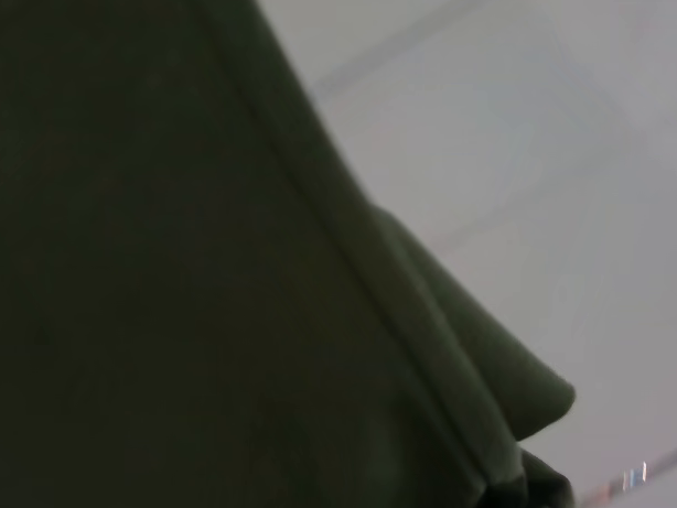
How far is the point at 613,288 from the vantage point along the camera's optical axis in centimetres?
87.2

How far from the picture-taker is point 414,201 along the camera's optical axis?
3.352 feet

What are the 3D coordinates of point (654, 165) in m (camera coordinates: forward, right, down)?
(0.925, 0.427, -0.119)

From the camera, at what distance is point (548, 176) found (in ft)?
3.174

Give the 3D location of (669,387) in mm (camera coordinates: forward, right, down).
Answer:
(806, 391, 158)

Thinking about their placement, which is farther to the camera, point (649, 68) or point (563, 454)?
point (649, 68)

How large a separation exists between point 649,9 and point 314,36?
0.506 m

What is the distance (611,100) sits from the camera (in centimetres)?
98.6

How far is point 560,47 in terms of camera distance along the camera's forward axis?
3.447 ft

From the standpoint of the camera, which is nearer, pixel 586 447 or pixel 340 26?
pixel 586 447

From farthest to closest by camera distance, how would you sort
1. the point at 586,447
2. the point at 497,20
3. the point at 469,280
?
the point at 497,20 → the point at 469,280 → the point at 586,447

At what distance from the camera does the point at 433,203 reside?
1.009 metres

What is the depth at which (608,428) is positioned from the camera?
31.87 inches

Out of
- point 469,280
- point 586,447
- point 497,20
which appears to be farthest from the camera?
point 497,20

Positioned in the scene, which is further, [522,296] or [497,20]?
[497,20]

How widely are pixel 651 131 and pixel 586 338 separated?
31.5 cm

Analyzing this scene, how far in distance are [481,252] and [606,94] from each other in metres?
0.301

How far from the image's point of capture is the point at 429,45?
112.7 centimetres

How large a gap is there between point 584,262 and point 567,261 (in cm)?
2.2

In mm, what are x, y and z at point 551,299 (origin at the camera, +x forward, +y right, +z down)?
(892, 280, 60)

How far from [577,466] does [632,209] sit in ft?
1.132

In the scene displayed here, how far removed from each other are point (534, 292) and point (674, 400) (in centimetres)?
20.7

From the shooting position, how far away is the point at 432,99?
108.7 cm
